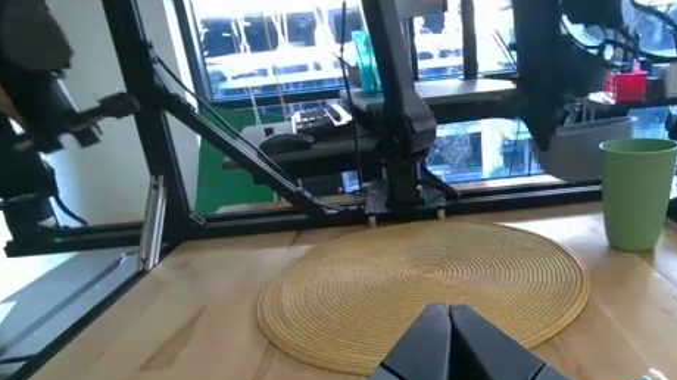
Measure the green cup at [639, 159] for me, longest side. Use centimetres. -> Estimated 13.6 cm.
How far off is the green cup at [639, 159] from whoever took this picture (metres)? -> Close to 0.521 m.
